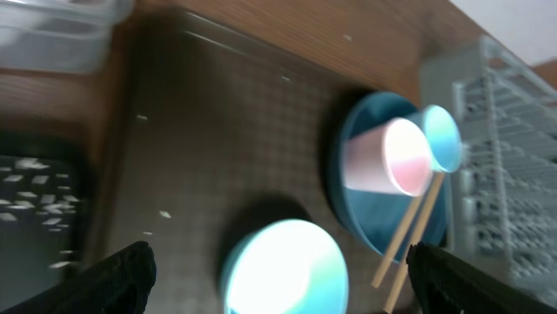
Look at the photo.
- Is the right half of the image free of the pink cup? Return JSON.
- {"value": "no"}
- Turning the photo 90 degrees so its left edge becomes the bottom, would the pink cup be above or below the gripper? Return JSON.
- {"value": "above"}
